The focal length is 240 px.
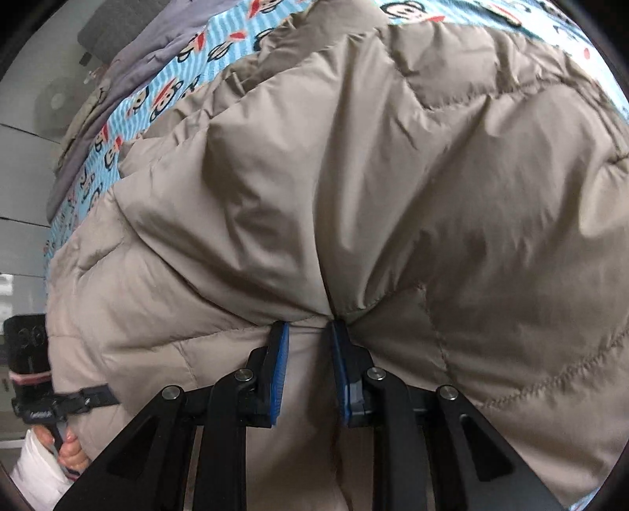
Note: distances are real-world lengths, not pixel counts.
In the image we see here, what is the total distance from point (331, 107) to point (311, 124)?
0.012 m

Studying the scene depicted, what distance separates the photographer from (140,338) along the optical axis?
0.332ft

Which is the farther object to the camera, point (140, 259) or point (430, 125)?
point (140, 259)

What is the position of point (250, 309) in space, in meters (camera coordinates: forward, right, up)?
(0.108, -0.026, -0.019)

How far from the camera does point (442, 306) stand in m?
0.090

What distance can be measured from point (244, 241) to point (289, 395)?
7.3cm

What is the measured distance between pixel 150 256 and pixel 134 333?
0.042 metres

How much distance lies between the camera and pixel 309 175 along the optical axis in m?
0.088

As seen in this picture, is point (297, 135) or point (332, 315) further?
point (332, 315)

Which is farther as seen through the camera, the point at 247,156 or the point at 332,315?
the point at 332,315

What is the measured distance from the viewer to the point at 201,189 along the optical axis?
0.306ft

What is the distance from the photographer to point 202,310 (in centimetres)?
10.7

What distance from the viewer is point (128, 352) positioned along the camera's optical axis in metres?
0.099

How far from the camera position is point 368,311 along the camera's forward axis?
109 millimetres

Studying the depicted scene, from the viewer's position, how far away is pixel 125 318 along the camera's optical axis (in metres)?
0.097

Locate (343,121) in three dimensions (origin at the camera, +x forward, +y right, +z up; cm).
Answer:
(8.4, 1.5, 5.9)

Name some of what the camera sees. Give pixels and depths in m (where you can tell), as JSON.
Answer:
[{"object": "grey blanket", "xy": [130, 71]}, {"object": "beige quilted puffer jacket", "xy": [354, 177], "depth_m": 0.088}, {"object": "blue cartoon-monkey sheet", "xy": [165, 94], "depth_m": 0.261}]

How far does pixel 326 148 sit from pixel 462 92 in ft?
0.245
